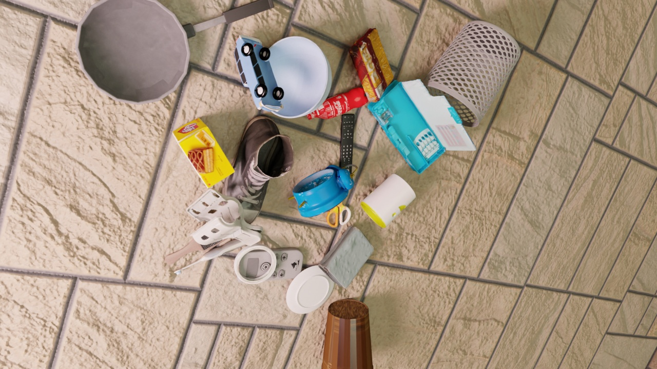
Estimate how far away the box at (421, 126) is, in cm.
108.0
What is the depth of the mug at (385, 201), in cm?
111.2
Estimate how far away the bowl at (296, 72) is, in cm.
90.6
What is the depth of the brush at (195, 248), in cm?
97.4
